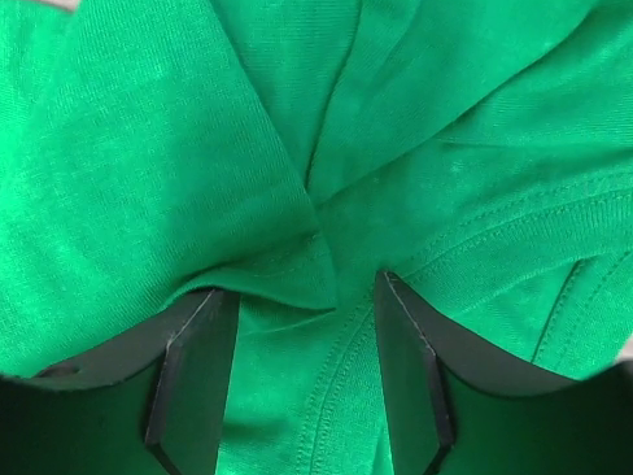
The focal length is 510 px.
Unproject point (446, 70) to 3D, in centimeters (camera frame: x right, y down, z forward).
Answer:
(3.3, -4.2, 12.6)

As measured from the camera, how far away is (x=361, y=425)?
165 mm

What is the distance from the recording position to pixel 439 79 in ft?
0.417

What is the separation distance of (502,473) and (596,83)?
0.108 metres

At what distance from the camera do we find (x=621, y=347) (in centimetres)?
15.5

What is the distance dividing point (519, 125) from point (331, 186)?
0.052m

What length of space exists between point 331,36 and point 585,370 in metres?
0.125

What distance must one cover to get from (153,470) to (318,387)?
0.091 m

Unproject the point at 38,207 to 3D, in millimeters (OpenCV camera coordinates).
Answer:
(-65, -7, 118)

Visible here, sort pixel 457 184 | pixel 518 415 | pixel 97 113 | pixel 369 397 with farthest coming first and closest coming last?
pixel 369 397, pixel 457 184, pixel 97 113, pixel 518 415

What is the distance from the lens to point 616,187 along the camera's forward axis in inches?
5.22

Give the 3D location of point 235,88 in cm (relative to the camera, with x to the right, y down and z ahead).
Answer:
(-1.9, -3.4, 11.6)

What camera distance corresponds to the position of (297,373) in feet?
0.525

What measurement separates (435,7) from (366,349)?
9.9 centimetres

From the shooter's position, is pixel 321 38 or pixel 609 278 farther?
pixel 609 278

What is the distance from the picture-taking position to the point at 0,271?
12.2 cm

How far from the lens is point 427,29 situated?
123 millimetres

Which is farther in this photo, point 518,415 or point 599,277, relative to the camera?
point 599,277

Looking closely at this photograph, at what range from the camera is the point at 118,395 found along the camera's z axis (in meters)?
0.061

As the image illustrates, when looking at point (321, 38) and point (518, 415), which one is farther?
point (321, 38)

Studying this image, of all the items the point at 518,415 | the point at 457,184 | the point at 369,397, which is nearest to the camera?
the point at 518,415

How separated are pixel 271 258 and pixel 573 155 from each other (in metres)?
0.085

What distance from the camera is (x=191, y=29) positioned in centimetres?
11.0
